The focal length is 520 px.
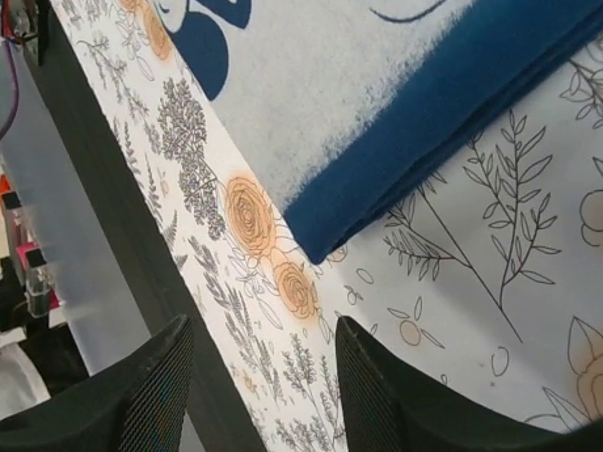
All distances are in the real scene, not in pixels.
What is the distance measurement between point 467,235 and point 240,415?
228mm

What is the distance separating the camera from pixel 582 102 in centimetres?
11.6

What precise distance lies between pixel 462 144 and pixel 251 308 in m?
0.164

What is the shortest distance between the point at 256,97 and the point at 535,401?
120 millimetres

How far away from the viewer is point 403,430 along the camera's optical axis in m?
0.074

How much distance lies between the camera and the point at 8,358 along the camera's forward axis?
944 mm

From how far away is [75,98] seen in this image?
40.1 centimetres

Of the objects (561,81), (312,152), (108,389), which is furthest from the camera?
(312,152)

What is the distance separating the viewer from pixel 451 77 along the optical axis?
114 mm

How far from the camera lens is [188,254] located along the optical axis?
1.022 ft

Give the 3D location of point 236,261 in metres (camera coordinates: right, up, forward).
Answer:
(-0.034, -0.018, 0.264)

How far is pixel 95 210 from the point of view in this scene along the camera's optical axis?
1.487 feet

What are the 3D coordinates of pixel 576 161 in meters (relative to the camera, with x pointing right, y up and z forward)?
(0.061, 0.014, 0.120)

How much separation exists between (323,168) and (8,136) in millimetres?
709

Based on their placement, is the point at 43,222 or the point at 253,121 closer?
the point at 253,121

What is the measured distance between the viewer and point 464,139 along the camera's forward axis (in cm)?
12.9

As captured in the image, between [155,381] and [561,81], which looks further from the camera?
[561,81]

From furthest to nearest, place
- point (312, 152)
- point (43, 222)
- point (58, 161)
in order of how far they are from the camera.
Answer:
1. point (43, 222)
2. point (58, 161)
3. point (312, 152)

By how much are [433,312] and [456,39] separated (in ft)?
0.285

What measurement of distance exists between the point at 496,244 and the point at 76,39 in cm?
33.1

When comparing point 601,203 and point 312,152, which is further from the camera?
point 312,152

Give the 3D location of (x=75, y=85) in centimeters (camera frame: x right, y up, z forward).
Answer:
(-17.3, 10.8, 39.0)

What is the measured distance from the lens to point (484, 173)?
139 millimetres
